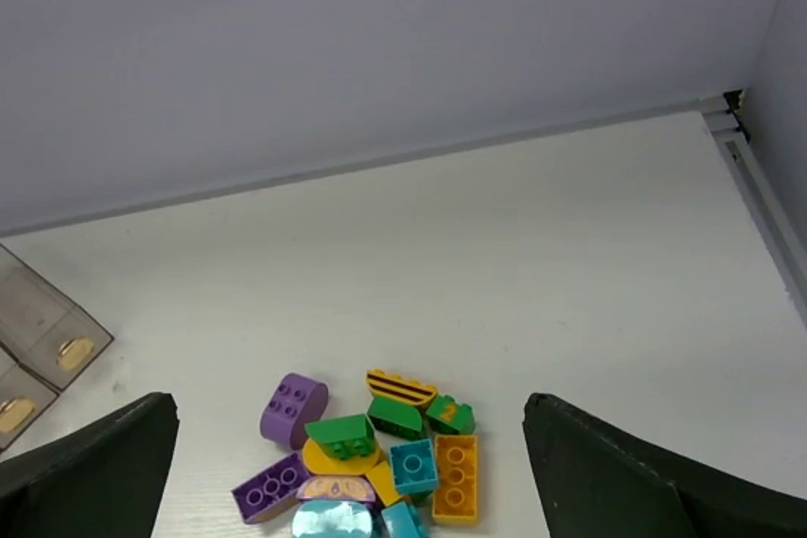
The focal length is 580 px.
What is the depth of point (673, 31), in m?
0.56
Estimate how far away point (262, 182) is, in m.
0.72
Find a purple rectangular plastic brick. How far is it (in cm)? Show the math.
Position in the image: (297, 404)
Edge pixels: (278, 442), (309, 379)
Apparent size = sqrt((309 - 278)^2 + (442 - 379)^2) = 70 px
Real size ≈ 5.9 cm
Distance = focal length * real size / apparent size = 580 * 5.9 / 70 = 48.9 cm
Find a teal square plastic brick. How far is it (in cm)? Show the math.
Position in the image: (413, 458)
Edge pixels: (408, 444), (418, 493)
Apparent size = sqrt((418 - 408)^2 + (493 - 444)^2) = 50 px
Real size ≈ 3.6 cm
Distance = focal length * real size / apparent size = 580 * 3.6 / 50 = 41.8 cm
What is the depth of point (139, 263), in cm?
69.0
